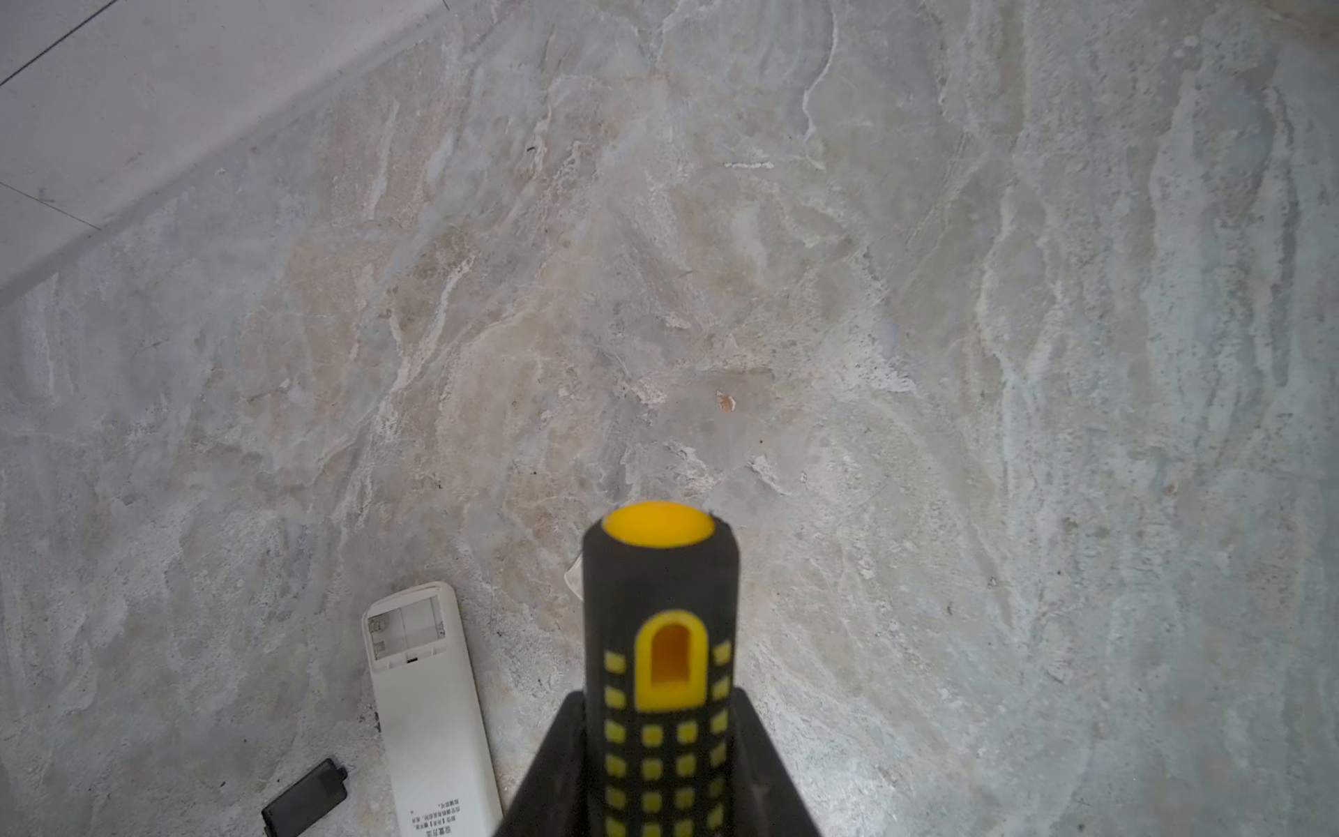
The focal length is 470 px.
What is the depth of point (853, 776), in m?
0.23
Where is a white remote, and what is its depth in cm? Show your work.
Position in the image: (443, 782)
Edge pixels: (380, 724), (478, 706)
Apparent size = sqrt((478 - 380)^2 + (724 - 706)^2) = 100 px
True size: about 5.5 cm
Depth = focal length * true size / apparent size = 470 * 5.5 / 100 = 25.9 cm
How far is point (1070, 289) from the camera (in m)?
0.23
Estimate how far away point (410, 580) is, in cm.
27.9
